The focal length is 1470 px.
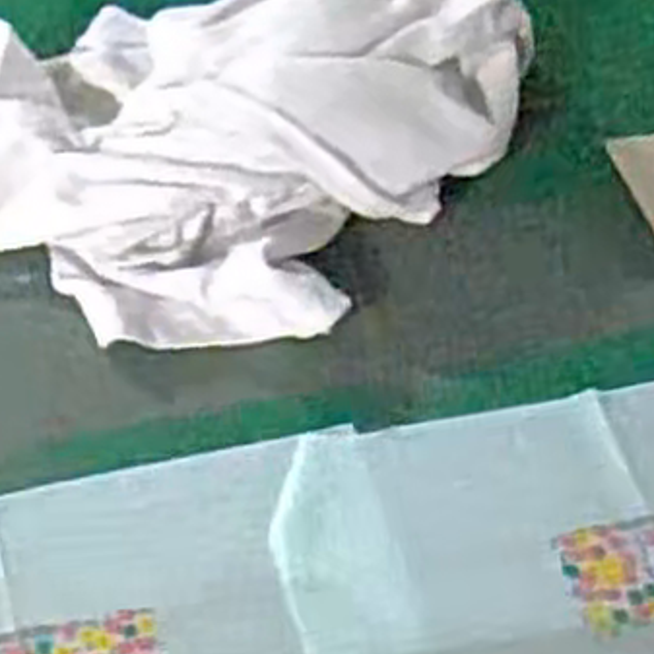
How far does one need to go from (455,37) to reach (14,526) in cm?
31.3

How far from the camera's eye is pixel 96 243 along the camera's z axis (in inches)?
27.08

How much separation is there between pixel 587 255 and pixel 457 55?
0.116m

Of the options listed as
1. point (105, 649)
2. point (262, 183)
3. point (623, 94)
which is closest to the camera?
point (105, 649)

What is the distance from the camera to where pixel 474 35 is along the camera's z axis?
2.393 ft

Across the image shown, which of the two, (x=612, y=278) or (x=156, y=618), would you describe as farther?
(x=612, y=278)

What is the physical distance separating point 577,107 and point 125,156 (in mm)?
235

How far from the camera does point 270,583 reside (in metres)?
0.602

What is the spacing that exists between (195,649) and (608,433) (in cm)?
20.8

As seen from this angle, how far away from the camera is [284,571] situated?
60.5cm

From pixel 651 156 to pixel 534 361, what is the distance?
0.131m

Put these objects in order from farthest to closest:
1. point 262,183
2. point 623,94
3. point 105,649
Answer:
1. point 623,94
2. point 262,183
3. point 105,649

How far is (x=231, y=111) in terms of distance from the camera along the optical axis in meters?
0.699

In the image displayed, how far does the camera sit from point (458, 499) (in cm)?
63.3

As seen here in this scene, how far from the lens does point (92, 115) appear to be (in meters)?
0.739

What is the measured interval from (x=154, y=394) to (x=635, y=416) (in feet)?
0.735

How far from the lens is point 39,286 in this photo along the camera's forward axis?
0.707 m

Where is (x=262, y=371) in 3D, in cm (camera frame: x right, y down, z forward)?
(-3.1, 2.1, 70.6)

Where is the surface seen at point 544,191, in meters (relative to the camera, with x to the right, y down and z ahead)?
(0.108, -0.067, 0.753)

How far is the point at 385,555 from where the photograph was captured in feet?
2.012

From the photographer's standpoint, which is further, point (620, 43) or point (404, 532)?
point (620, 43)

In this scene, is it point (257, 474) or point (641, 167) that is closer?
point (257, 474)

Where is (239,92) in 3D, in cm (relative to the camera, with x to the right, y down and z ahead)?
(-4.1, -11.0, 70.1)
